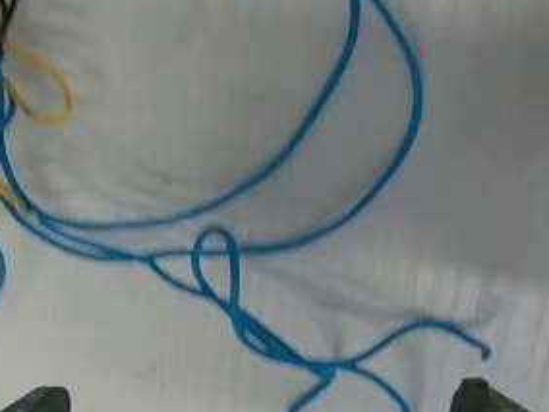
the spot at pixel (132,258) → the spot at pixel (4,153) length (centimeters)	4.2
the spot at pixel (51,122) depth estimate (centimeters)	20.8
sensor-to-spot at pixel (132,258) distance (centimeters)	21.3
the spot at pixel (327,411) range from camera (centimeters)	20.9
